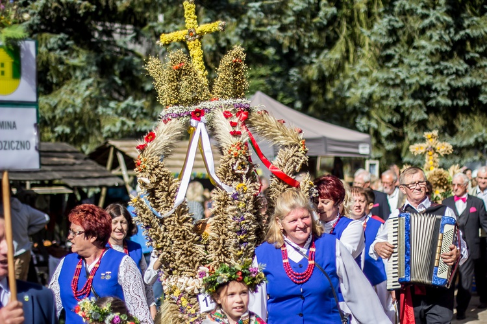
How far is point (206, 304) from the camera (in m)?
5.711
